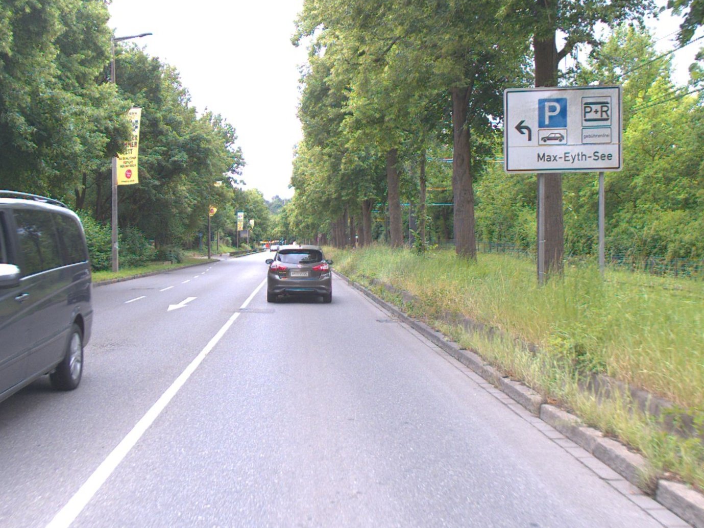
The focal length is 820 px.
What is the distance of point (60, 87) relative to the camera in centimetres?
2704

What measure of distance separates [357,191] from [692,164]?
1990 cm

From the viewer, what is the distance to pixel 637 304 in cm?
804

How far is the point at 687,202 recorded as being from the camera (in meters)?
45.3

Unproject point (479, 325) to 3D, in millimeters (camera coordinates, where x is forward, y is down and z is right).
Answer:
(12635, 885, 1933)

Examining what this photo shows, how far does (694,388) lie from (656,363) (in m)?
0.50

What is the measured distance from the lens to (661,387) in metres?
6.64

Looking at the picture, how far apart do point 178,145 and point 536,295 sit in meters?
37.9

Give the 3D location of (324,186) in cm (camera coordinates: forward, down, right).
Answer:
(5907, -530, -194)

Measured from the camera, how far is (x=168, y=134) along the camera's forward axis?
46.3m

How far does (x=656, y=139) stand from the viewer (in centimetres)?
4666

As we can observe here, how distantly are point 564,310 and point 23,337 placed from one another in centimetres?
585

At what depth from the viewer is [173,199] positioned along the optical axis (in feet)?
186

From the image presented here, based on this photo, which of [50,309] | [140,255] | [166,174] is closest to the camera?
[50,309]

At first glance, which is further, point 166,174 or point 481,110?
point 166,174

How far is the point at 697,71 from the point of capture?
8954mm

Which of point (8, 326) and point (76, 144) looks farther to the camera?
point (76, 144)

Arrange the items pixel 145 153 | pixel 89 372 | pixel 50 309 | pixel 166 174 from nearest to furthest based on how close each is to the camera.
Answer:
pixel 50 309 < pixel 89 372 < pixel 145 153 < pixel 166 174

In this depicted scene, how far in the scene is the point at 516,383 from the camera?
872 cm

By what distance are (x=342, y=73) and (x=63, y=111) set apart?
8.26 meters

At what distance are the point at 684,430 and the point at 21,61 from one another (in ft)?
59.9

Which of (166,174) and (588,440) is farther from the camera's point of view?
(166,174)

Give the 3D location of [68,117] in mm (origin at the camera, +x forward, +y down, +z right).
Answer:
(23413, -4026, -8191)
